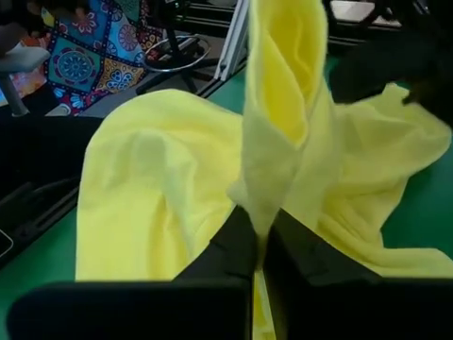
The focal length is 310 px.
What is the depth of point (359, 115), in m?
0.285
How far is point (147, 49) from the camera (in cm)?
230.2
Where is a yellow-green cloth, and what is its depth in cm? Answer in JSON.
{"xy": [208, 150], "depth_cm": 24.3}
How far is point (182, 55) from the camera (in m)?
2.079
